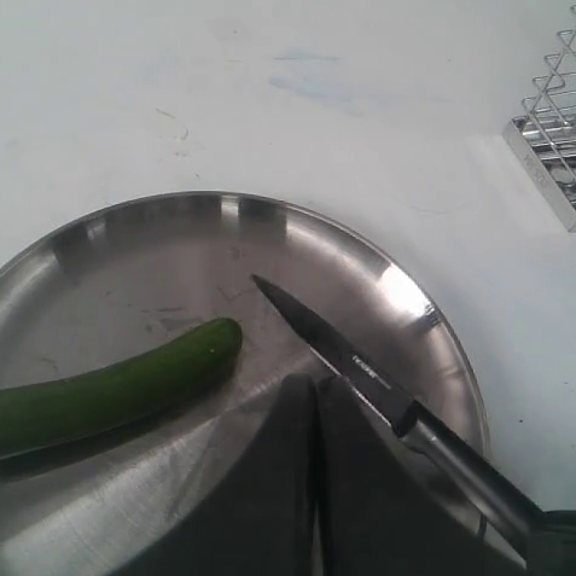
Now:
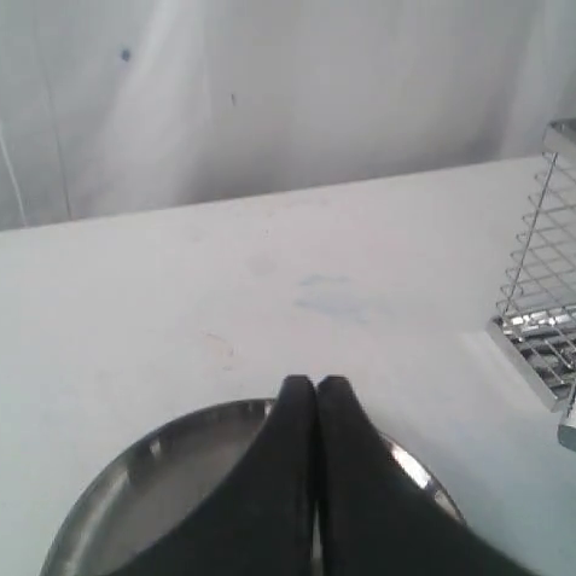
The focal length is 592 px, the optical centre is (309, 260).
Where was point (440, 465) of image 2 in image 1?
[439, 286]
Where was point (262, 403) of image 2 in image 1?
[218, 198]
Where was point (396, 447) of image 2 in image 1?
[391, 265]
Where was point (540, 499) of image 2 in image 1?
[548, 329]
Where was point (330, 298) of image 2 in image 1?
[315, 80]
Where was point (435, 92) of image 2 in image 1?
out of view
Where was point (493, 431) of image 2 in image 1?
[500, 251]
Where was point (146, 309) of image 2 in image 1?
[75, 71]
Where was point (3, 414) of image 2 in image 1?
out of view
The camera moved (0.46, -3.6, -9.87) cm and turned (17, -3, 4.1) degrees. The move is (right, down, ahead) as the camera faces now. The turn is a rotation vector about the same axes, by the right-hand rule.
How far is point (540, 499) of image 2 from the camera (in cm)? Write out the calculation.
Same point in image 1: (548, 329)
Lens distortion: small
Without the rotation = (548, 329) rotated by (-17, 3, -4.1) degrees = (618, 502)
Parallax in x = 618 - 540 = 78 px
Pixels from centre = 618 - 309 = 309 px
Depth = (focal length × move right - pixels from centre × move ahead) / parallax = (592 × 0.46 - 309 × (-9.87)) / 78 = (272.32 - (-3049.83)) / 78 = 3322.15 / 78 = 42.6 cm
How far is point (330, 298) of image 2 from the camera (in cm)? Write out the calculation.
Same point in image 1: (315, 80)
Lens distortion: small
Without the rotation = (315, 80) rotated by (-17, 3, -4.1) degrees = (339, 260)
Parallax in y = 260 - 298 = -38 px
Pixels from centre = 260 - 260 = 0 px
Depth = (focal length × move down - pixels from centre × move ahead) / parallax = (592 × (-3.6) - 0 × (-9.87)) / (-38) = (-2131.2 - 0) / (-38) = -2131.2 / (-38) = 56.1 cm
